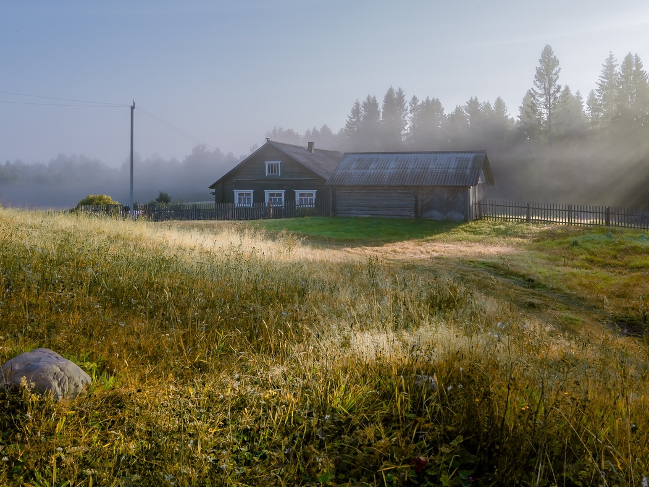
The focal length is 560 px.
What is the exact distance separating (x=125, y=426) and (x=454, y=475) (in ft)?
8.16

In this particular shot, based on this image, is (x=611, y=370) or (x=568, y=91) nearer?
(x=611, y=370)

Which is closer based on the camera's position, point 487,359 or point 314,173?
point 487,359

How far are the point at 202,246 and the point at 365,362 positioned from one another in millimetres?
8624

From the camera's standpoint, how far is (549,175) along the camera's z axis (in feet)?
179

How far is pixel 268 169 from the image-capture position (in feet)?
134

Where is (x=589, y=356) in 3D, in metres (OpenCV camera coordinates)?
(3.32, 1.42, 7.08)

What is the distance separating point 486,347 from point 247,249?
8.41 metres

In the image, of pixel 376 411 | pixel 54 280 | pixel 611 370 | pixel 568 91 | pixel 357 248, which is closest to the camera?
pixel 376 411

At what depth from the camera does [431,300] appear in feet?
29.5

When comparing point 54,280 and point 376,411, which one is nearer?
point 376,411

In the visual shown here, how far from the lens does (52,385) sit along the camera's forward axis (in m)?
4.43

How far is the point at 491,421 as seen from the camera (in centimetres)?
427

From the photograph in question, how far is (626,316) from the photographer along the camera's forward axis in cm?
1110

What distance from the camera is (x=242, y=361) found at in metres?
5.87

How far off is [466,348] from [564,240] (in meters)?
20.2

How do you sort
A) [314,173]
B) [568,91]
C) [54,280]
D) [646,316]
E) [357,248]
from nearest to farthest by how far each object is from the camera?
1. [54,280]
2. [646,316]
3. [357,248]
4. [314,173]
5. [568,91]

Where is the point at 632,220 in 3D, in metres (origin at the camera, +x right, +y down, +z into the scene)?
(17.46, -1.32, 32.13)

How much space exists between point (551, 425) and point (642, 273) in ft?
44.9

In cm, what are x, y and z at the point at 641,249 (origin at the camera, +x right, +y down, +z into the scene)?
(1115, 23, 1992)

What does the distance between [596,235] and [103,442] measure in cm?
2421

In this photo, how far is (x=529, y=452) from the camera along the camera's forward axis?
13.2ft

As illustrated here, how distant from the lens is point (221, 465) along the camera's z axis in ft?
12.4
